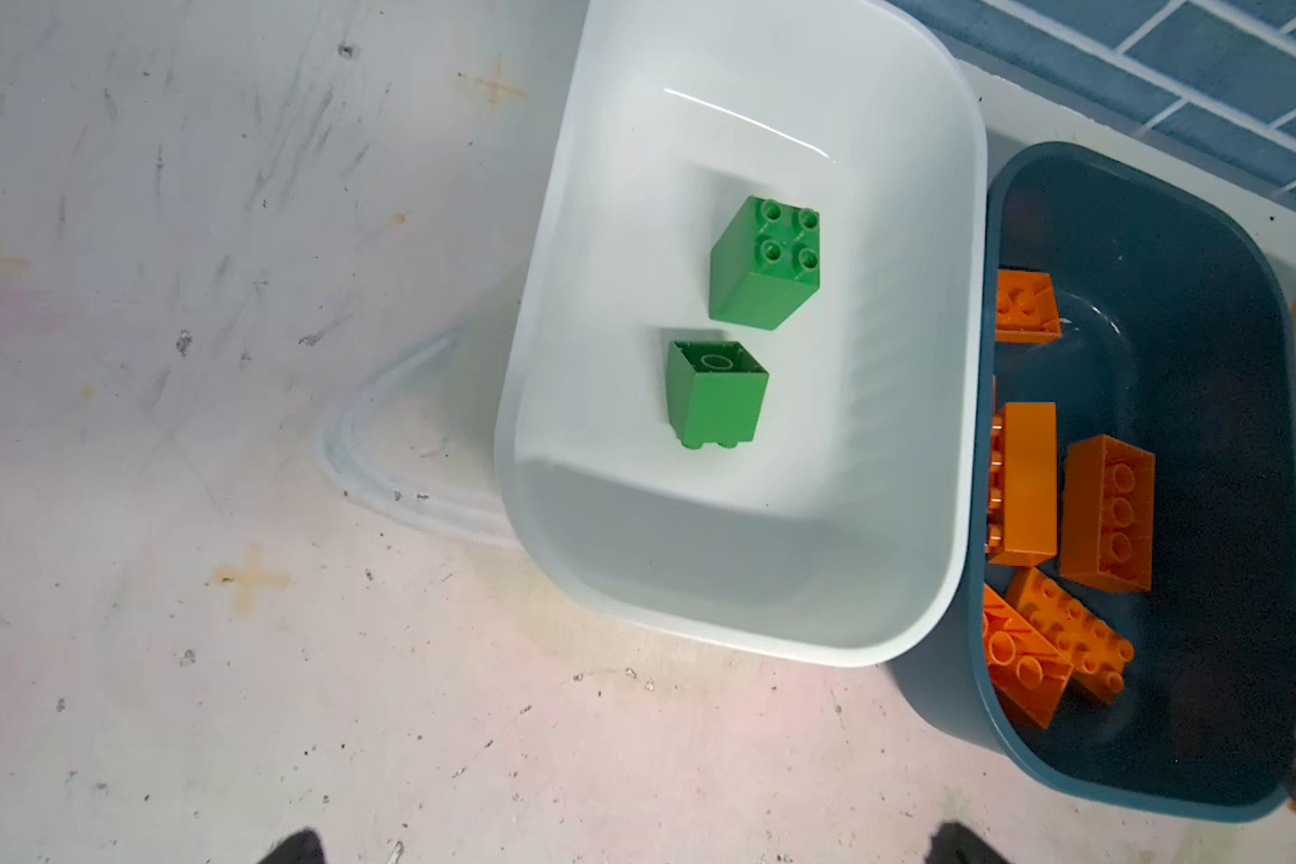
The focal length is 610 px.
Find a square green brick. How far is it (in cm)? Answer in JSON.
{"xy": [715, 380], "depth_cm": 23.7}
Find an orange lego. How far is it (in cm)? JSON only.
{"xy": [1110, 471], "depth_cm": 29.2}
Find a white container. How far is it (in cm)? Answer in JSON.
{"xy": [752, 77], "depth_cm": 27.4}
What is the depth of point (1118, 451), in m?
0.297
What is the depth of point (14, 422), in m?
0.209
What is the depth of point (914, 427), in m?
0.242
